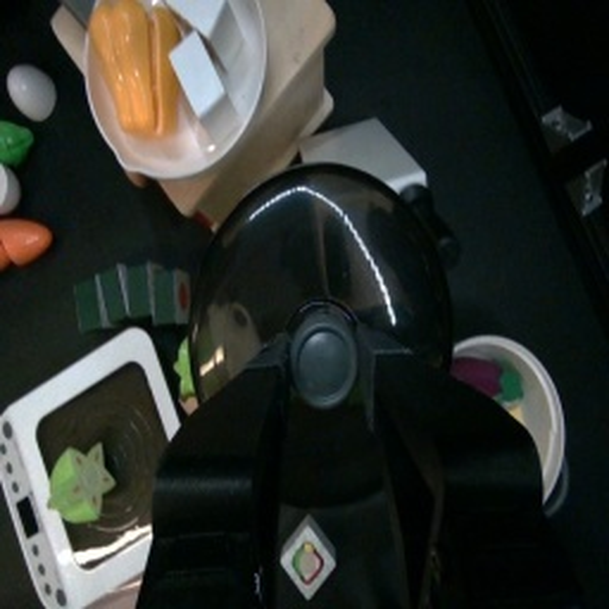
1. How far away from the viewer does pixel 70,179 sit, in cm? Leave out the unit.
38.3
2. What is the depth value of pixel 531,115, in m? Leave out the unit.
0.346
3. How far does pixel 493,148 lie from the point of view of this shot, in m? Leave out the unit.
0.358
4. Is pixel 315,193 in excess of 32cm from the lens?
No
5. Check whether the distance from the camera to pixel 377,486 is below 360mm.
Yes
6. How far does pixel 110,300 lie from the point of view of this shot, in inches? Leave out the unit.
13.4
